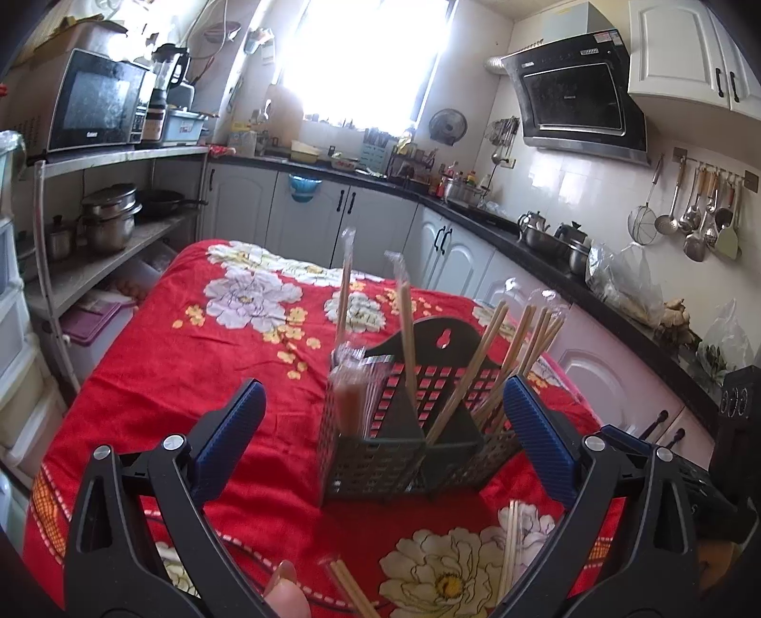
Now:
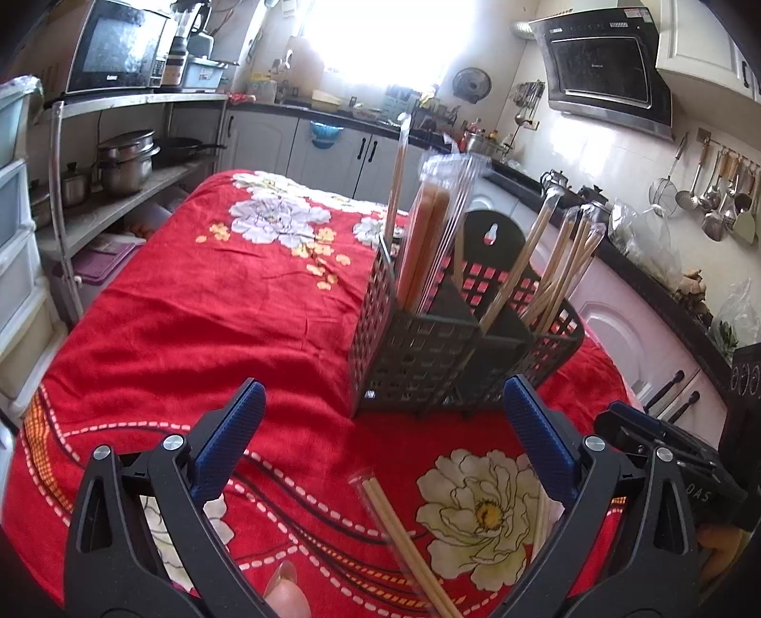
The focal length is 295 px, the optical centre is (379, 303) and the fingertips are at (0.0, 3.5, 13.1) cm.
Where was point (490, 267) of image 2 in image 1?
[445, 366]
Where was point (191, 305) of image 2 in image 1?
[171, 401]
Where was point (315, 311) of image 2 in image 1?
[285, 404]
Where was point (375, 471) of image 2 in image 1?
[341, 554]
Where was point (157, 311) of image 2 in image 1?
[140, 406]
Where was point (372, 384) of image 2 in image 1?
[334, 481]
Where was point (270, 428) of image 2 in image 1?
[248, 517]
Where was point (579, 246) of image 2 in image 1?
[539, 333]
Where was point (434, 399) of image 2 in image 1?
[395, 489]
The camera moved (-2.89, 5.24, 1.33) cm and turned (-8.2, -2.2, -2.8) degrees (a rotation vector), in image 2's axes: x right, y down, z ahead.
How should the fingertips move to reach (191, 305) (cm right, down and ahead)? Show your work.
In image 1: (171, 401)
Lens distortion: too large to triangulate
Estimated depth ≈ 23.4 cm
Right of the camera ≈ -17.5 cm
Down from the camera ≈ 0.2 cm
From the fingertips = (right, down, depth) − fingertips = (-17.5, 0.2, 23.4) − (0.0, 3.5, 13.1) = (-17.5, -3.3, 10.3) cm
Is that point where the fingertips would close? no
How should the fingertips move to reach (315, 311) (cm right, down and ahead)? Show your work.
In image 1: (285, 404)
Lens distortion: too large to triangulate
Estimated depth ≈ 29.2 cm
Right of the camera ≈ -6.5 cm
Down from the camera ≈ 0.8 cm
From the fingertips = (right, down, depth) − fingertips = (-6.5, 0.8, 29.2) − (0.0, 3.5, 13.1) = (-6.5, -2.7, 16.1) cm
Is that point where the fingertips would close? no
